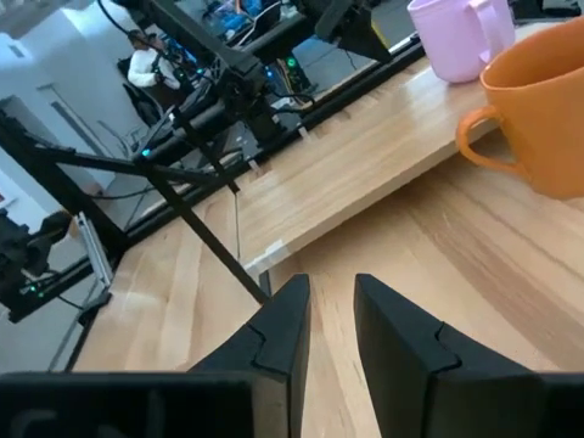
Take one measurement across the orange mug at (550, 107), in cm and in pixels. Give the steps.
Actual span ≈ 12.1 cm
Opposite edges: (550, 27), (550, 196)
Apparent span = 196 - 27 = 169 px
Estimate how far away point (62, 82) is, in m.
3.982
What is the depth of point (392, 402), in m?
0.081
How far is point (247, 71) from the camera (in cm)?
65.5
